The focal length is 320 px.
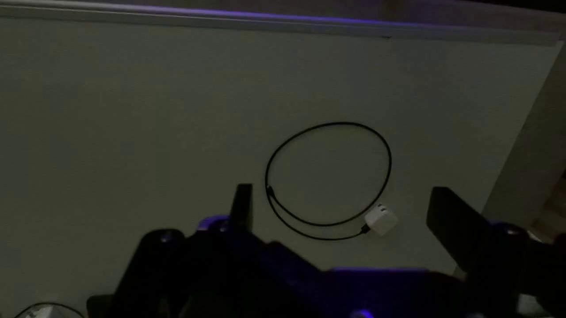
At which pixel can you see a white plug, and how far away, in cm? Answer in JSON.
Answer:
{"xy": [381, 219], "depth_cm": 58.0}

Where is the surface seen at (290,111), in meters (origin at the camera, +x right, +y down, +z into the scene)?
(0.008, -0.072, 0.478)

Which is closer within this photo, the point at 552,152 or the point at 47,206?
the point at 47,206

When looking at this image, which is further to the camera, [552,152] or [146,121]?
[552,152]

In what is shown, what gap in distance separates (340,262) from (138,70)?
501mm

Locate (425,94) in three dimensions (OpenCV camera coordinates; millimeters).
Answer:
(220, -103, 506)

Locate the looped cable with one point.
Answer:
(326, 225)

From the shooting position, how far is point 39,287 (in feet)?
1.826

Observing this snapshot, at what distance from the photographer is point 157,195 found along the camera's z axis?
19.95 inches

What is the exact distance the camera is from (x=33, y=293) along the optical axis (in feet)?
1.842

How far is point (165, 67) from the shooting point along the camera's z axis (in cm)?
41.8

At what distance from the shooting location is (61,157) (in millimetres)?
451

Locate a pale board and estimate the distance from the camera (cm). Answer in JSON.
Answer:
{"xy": [155, 115], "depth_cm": 44.6}

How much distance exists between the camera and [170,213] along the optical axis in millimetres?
526

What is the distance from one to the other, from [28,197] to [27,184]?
22 mm

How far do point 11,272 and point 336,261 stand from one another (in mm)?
564

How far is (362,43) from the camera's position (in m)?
0.447

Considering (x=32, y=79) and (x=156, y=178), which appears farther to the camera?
(x=156, y=178)

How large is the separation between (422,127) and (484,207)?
0.278m

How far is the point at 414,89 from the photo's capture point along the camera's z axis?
0.497 metres
